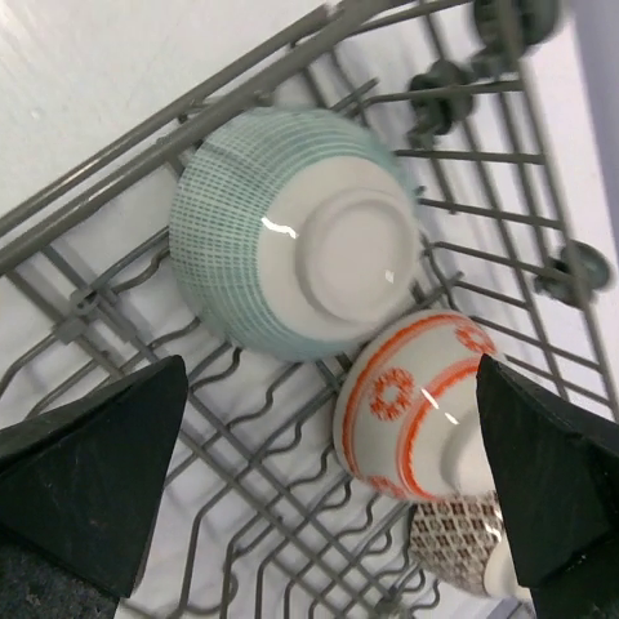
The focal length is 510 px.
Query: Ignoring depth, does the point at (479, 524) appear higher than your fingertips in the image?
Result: No.
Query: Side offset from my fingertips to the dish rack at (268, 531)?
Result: Left by 3.7 cm.
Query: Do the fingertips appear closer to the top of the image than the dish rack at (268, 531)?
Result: Yes.
